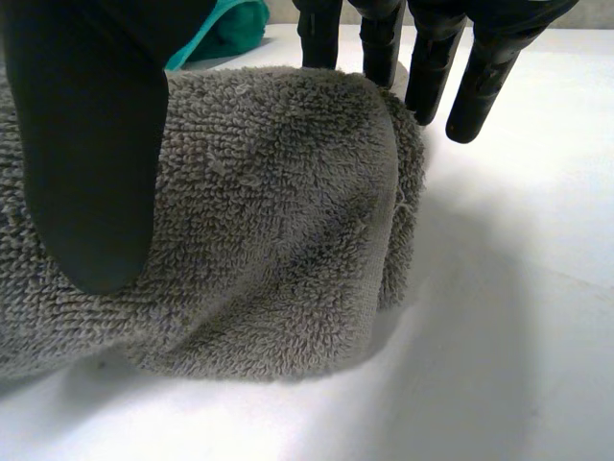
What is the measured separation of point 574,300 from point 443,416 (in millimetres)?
71

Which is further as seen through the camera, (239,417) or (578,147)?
(578,147)

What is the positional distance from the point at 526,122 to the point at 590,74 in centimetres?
14.5

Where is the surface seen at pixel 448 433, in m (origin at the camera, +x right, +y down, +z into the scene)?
(0.041, 0.058, 0.105)

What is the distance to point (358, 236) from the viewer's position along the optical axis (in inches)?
4.41

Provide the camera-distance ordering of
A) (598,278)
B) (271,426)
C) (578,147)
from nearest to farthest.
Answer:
1. (271,426)
2. (598,278)
3. (578,147)

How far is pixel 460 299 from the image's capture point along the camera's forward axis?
0.467ft

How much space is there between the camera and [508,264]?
0.508 feet

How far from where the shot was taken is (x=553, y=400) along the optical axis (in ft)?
0.358

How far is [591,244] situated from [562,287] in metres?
0.034

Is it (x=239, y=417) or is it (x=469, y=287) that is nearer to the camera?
(x=239, y=417)

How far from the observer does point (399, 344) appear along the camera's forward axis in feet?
0.425

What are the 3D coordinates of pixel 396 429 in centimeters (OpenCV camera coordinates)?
(2.7, 5.8, 10.7)

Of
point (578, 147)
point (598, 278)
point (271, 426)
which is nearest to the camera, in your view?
point (271, 426)

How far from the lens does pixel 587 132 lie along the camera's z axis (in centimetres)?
24.6

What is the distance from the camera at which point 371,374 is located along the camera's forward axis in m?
0.122

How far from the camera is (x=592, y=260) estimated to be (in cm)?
15.2

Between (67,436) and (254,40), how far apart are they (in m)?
0.576

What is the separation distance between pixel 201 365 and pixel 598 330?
0.133 meters

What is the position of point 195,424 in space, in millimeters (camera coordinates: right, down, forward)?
(-33, 60, 114)

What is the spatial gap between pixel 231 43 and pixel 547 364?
556 mm

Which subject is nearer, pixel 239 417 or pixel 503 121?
pixel 239 417

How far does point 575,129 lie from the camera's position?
0.250 metres
